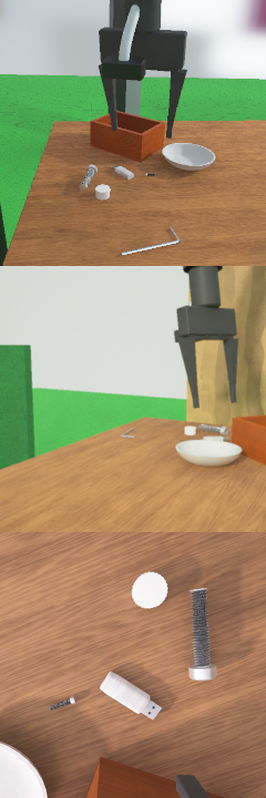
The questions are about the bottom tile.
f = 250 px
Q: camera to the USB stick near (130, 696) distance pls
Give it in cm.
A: 18.3
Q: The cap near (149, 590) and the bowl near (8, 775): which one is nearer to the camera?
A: cap
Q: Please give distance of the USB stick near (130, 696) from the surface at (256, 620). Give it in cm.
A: 10.6
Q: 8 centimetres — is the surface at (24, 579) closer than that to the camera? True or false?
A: False
